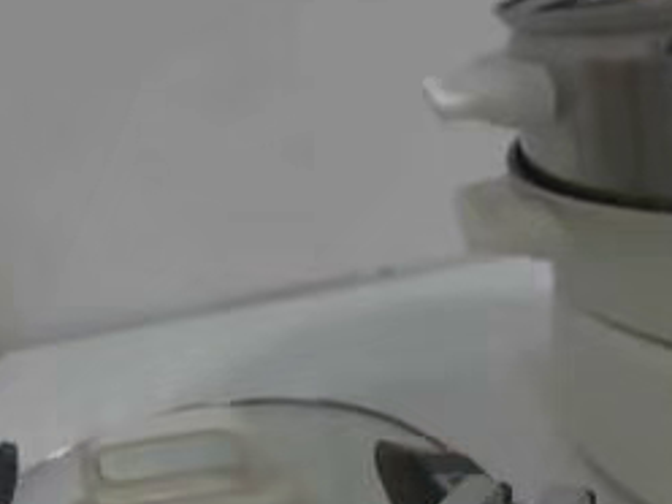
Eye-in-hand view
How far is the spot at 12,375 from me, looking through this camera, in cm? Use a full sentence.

From the viewpoint of this photo, the spot at 12,375 is 68.8 cm away.

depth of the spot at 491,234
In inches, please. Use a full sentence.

The spot at 491,234 has a depth from the camera of 16.5 in.

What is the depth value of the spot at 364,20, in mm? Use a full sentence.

The spot at 364,20 has a depth from the camera of 690 mm.

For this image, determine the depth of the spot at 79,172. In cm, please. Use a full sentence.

Looking through the camera, the spot at 79,172 is about 70.4 cm away.

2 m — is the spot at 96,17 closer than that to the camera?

Yes.

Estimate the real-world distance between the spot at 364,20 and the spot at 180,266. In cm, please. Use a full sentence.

The direct distance between the spot at 364,20 and the spot at 180,266 works out to 24.4 cm.

